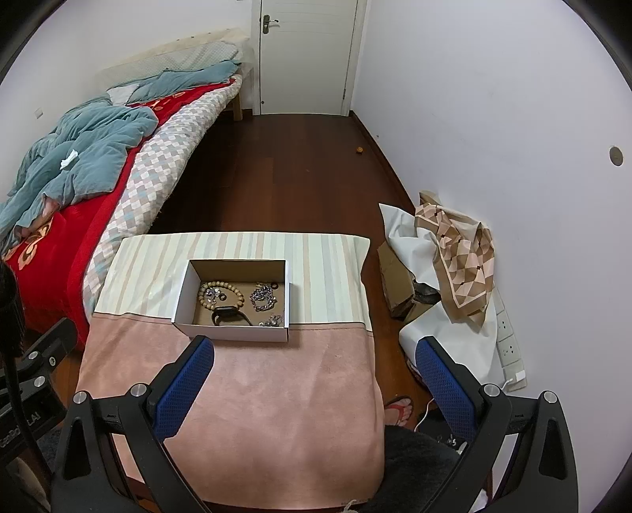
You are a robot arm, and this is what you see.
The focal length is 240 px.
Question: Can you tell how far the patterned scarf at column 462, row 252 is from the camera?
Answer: From where the picture was taken, the patterned scarf at column 462, row 252 is about 682 mm away.

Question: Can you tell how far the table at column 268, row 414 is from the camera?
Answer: From where the picture was taken, the table at column 268, row 414 is about 316 mm away.

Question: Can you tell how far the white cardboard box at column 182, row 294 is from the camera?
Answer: From where the picture was taken, the white cardboard box at column 182, row 294 is about 349 mm away.

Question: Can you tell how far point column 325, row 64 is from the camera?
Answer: From where the picture was taken, point column 325, row 64 is about 1569 mm away.

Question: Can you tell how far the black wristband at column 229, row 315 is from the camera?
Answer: From where the picture was taken, the black wristband at column 229, row 315 is about 390 mm away.

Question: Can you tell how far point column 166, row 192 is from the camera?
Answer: From where the picture was taken, point column 166, row 192 is about 633 mm away.

